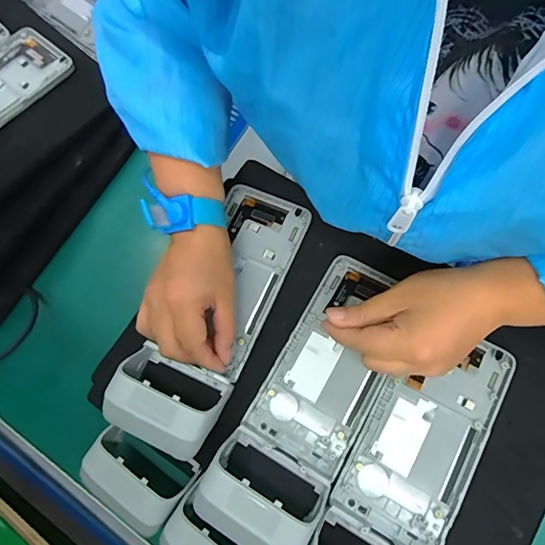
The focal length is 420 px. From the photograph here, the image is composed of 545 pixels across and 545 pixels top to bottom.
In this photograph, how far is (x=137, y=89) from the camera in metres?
0.297

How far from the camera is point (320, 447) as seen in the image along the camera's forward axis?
1.052ft

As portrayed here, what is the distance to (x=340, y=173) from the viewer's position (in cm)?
23.0

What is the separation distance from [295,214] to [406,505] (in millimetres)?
245

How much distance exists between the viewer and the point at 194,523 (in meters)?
0.311

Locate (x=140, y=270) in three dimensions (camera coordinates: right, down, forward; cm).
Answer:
(-14.7, -0.2, 47.0)

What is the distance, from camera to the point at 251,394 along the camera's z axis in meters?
0.333

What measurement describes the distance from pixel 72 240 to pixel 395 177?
0.365 m

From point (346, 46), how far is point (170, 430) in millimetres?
257

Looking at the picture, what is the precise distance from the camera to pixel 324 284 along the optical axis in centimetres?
35.5

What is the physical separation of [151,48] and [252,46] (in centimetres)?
11.9

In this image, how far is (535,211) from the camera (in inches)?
7.93

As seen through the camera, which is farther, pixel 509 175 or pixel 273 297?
pixel 273 297

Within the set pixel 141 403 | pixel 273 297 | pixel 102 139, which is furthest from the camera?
pixel 102 139

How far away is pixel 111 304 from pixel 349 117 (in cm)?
35.0

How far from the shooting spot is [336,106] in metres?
0.209

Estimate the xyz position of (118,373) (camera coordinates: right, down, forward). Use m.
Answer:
(-0.114, 0.075, 0.312)

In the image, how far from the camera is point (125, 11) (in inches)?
10.98

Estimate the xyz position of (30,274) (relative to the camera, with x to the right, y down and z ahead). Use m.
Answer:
(-0.247, 0.002, 0.433)

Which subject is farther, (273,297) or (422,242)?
(273,297)

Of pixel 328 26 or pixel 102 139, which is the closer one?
pixel 328 26

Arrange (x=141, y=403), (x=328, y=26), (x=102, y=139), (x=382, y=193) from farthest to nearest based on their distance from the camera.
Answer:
(x=102, y=139), (x=141, y=403), (x=382, y=193), (x=328, y=26)

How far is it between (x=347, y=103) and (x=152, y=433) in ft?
0.830
